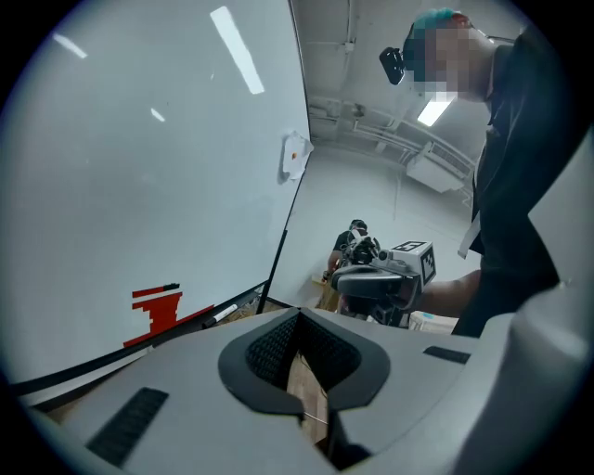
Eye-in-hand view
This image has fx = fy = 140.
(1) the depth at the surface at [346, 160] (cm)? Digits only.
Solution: 276
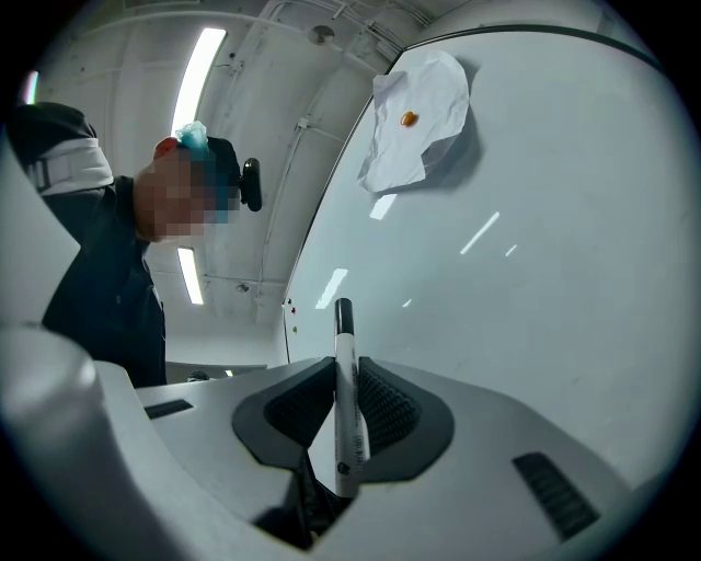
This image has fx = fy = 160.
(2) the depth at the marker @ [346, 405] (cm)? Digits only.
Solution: 9
